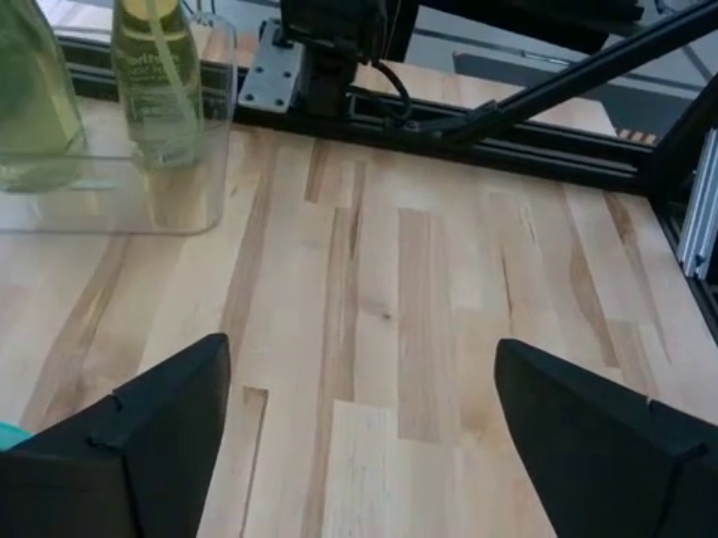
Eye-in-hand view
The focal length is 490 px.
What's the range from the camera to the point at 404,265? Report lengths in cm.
41.1

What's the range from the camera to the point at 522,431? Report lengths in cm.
9.7

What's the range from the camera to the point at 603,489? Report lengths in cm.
7.4

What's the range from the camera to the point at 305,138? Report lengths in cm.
49.2

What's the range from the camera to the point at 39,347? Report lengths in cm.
30.4

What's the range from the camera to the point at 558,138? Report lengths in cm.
53.8

